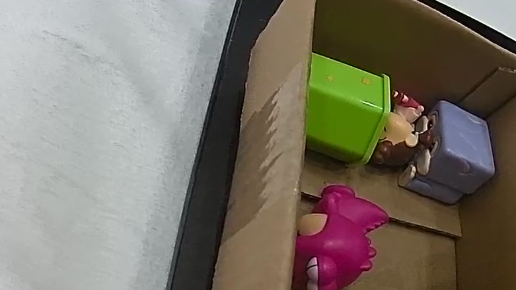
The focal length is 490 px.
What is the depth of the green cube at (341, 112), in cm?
26.4
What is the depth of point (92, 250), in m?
0.232
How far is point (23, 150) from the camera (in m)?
0.238
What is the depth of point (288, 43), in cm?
20.3
